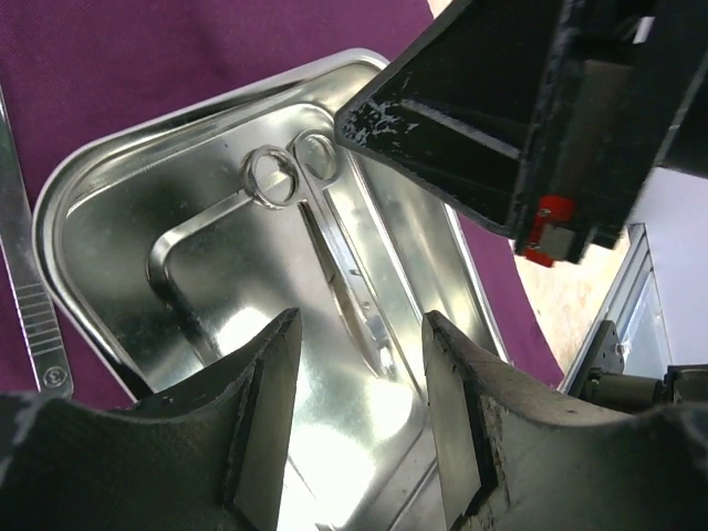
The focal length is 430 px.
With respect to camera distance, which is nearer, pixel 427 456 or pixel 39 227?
pixel 39 227

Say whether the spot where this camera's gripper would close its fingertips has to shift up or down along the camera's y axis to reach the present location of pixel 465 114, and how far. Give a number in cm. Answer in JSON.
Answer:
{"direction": "up", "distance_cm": 6.3}

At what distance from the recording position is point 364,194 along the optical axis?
0.234m

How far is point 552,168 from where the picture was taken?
0.097 meters

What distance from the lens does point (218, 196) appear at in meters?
0.178

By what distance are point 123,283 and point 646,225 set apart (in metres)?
0.691

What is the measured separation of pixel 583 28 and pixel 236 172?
0.454 feet

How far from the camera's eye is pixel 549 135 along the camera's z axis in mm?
92

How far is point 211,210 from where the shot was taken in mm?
176

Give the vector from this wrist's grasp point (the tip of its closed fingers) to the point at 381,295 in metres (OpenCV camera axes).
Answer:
(0.011, -0.003, 0.091)

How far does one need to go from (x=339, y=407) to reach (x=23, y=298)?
0.461 feet

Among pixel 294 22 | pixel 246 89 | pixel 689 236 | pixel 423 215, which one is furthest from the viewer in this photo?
pixel 689 236

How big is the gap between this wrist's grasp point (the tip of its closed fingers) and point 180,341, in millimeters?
72

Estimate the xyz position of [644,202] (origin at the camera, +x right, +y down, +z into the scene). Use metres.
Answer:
(0.406, -0.090, 0.609)

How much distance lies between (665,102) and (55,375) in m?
0.176

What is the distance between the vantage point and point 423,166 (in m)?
0.142

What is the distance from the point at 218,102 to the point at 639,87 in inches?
4.32

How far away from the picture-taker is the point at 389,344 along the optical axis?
0.800ft

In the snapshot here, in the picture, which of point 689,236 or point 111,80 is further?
point 689,236

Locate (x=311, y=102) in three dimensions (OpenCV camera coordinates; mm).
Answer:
(-24, -80, 210)

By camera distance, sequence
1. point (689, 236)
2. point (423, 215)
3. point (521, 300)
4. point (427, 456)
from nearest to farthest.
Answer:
point (423, 215)
point (427, 456)
point (521, 300)
point (689, 236)

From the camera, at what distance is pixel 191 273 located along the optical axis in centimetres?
16.9

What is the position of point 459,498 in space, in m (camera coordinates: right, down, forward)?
(0.021, 0.049, 0.091)

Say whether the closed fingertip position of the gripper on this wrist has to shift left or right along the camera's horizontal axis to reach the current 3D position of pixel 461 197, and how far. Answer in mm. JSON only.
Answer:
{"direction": "right", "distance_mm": 30}

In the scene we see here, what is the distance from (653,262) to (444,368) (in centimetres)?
68.4

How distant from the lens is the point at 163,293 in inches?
6.39
